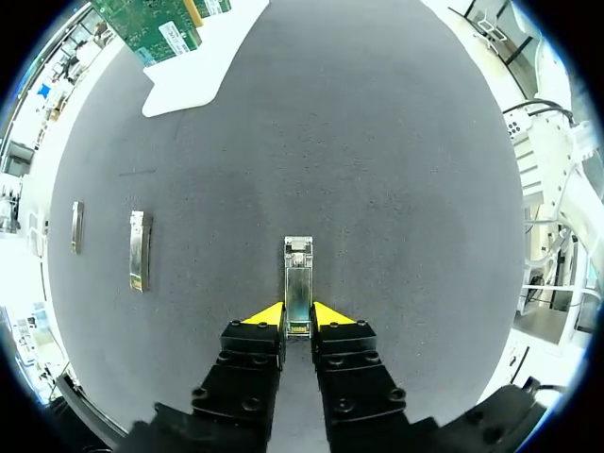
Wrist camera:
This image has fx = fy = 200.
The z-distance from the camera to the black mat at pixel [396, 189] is 11cm.
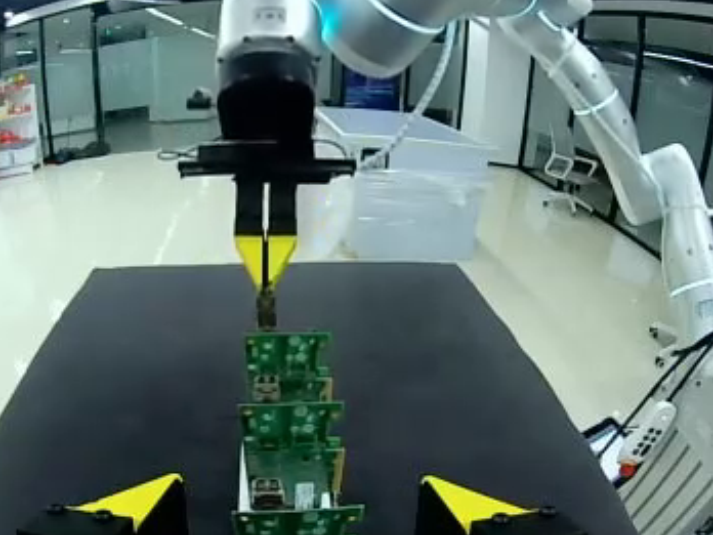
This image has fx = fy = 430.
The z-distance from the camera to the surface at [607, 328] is 223cm.
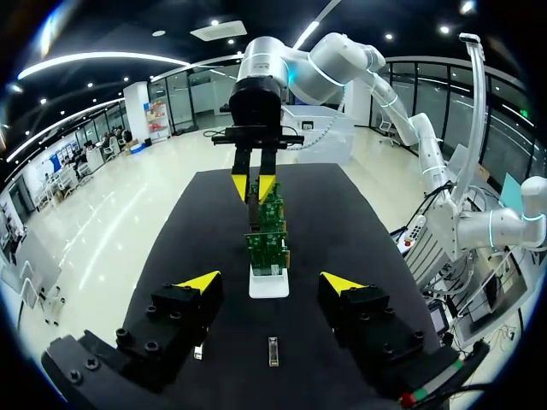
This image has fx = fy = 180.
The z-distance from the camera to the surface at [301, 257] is 41cm.
